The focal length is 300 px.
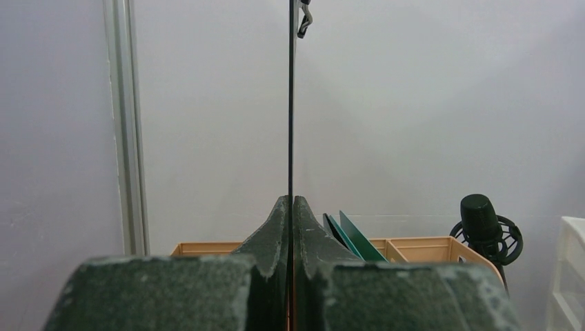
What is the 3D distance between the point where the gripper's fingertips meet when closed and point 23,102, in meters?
0.349

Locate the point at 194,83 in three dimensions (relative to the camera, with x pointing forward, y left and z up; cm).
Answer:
(50.9, 17.5, 14.3)

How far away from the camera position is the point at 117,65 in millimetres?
473

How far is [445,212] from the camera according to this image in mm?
565

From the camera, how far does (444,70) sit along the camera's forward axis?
0.526m

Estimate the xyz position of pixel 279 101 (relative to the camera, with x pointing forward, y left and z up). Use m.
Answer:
(0.520, 0.032, 0.114)

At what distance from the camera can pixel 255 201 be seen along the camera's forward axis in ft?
1.793

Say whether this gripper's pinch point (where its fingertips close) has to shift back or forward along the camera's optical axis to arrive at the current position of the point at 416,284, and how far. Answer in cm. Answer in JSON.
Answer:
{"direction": "back", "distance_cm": 11.6}

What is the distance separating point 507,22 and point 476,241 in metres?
0.388

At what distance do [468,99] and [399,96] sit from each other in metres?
0.129

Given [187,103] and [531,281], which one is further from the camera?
[531,281]

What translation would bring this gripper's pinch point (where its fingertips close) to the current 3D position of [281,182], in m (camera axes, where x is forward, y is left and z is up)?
(0.393, 0.027, -0.010)

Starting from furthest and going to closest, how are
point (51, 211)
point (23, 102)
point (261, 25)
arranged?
point (261, 25), point (51, 211), point (23, 102)

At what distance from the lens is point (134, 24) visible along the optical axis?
48.8cm

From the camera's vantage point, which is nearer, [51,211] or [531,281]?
[51,211]

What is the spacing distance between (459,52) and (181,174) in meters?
0.539

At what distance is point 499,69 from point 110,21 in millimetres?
660

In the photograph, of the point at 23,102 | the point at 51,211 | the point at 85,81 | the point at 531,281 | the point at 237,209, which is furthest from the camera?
the point at 531,281

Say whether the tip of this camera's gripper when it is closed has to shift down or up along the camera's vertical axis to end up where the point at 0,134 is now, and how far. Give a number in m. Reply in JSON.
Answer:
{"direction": "up", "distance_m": 0.050}

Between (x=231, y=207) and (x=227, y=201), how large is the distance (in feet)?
0.047

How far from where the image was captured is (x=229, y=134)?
1.722 feet

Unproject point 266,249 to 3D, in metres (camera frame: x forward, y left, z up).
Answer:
(0.084, 0.009, -0.024)

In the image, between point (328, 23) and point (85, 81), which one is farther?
point (328, 23)

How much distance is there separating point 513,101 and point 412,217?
0.916 ft

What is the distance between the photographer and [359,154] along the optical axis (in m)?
0.542

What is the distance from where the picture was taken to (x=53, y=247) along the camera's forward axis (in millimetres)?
358

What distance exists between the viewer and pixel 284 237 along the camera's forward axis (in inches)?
3.70
